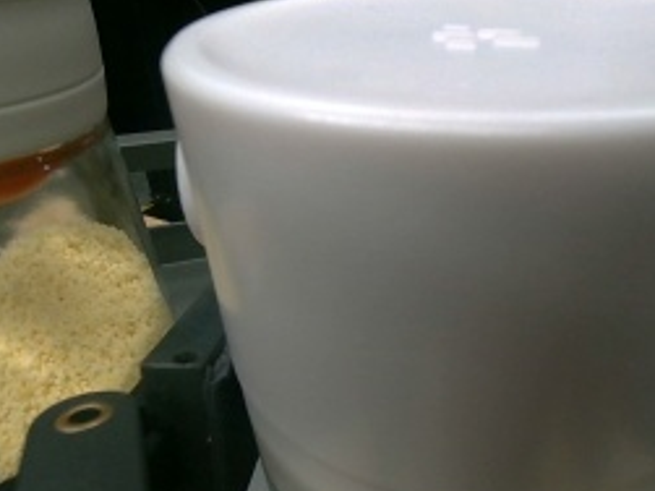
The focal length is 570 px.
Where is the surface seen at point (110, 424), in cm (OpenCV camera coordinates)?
(-2.3, 2.0, 6.6)

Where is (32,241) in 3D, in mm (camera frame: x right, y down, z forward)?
(-47, -1, 99)

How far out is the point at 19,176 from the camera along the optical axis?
93mm

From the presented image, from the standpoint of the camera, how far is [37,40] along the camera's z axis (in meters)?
0.087

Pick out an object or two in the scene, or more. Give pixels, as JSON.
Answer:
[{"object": "white-lidded jar", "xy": [489, 241]}]

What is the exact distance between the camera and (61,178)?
0.098 m

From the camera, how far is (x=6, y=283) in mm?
100

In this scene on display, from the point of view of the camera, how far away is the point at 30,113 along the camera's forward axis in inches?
3.51

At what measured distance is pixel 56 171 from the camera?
0.316 feet

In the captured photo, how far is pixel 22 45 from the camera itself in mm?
86

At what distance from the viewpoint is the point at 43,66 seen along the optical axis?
89 mm
